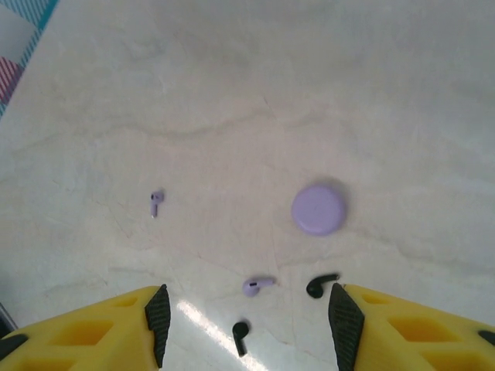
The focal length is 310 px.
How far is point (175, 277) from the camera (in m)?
0.355
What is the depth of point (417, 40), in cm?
29.2
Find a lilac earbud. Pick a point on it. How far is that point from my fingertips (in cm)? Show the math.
Where the fingertips would meet: pixel (248, 301), depth ~ 9.3 cm
Lilac earbud: pixel (251, 286), depth ~ 30.1 cm
Ahead = object depth - fingertip depth = 30.1 - 9.3 = 20.8 cm
Right of the fingertips ~ 0.6 cm
Down from the fingertips ~ 6.4 cm
Distance = sqrt(ahead**2 + right**2 + down**2) = sqrt(20.8**2 + 0.6**2 + 6.4**2) = 21.8 cm
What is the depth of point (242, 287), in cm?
31.0
